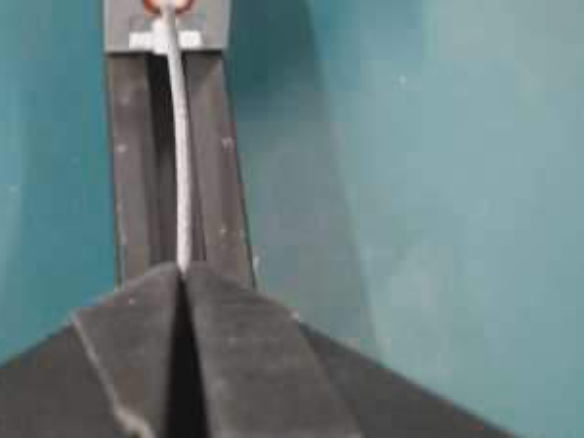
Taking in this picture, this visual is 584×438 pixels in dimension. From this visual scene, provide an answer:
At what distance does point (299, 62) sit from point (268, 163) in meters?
0.029

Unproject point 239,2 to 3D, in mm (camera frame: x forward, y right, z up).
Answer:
(273, -11, 47)

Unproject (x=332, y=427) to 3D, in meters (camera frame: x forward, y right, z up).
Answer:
(0.100, 0.003, -0.017)

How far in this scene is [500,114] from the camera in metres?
0.264

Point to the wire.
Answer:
(180,151)

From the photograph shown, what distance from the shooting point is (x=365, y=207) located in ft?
0.797

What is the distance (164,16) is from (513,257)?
0.084 m

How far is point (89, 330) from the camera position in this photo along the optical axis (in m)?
0.125

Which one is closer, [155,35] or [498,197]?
[155,35]

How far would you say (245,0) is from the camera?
0.274 meters

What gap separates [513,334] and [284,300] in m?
0.042

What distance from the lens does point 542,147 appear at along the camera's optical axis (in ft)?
0.851

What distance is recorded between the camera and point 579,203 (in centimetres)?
25.2

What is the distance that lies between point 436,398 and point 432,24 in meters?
0.181

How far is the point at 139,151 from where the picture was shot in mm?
193

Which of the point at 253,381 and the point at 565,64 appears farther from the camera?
the point at 565,64

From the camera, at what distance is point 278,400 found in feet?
0.349

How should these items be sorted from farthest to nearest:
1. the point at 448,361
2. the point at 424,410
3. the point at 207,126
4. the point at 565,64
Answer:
the point at 565,64 > the point at 448,361 > the point at 207,126 > the point at 424,410

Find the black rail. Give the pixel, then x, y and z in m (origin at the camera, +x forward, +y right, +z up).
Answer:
[147, 197], at (0.188, -0.022, 0.003)
